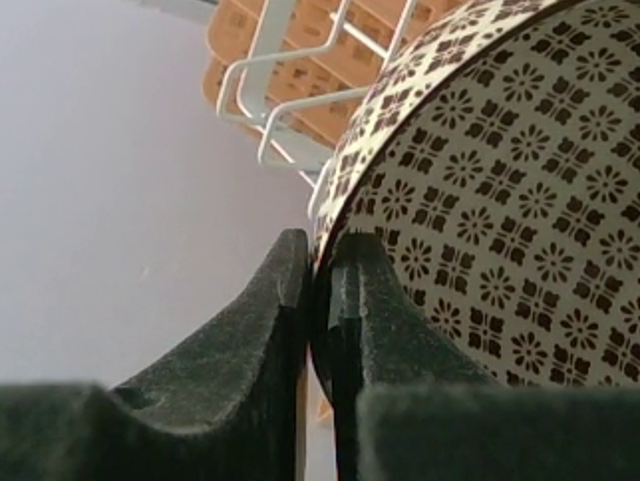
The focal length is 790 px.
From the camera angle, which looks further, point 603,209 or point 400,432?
point 603,209

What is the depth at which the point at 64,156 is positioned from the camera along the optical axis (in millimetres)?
663

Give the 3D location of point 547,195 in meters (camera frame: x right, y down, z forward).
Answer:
(0.054, -0.011, 0.184)

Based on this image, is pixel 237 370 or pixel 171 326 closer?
pixel 237 370

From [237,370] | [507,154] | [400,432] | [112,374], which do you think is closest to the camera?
[400,432]

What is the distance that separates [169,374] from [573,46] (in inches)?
4.68

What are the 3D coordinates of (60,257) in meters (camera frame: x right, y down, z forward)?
(-0.204, 0.012, 0.633)

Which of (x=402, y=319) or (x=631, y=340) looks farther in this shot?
(x=631, y=340)

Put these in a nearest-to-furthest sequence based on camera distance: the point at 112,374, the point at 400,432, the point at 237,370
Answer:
the point at 400,432, the point at 237,370, the point at 112,374

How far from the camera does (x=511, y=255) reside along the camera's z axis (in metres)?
0.19

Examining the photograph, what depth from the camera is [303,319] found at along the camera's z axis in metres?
0.11

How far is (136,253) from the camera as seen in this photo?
645mm

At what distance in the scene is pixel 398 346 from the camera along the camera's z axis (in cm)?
9.2

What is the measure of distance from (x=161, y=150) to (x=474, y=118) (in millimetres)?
540

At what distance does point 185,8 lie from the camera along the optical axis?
0.72m

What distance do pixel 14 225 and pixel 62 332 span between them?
0.317ft

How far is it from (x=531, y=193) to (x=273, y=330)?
0.10 m

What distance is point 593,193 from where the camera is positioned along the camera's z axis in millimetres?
186

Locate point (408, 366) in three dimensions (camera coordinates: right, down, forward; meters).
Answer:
(0.010, 0.013, 0.085)

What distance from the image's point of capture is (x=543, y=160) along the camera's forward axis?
18.0 centimetres

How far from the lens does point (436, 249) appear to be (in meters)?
0.18

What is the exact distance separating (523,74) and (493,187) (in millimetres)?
28

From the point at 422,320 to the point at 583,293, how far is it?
10.6cm
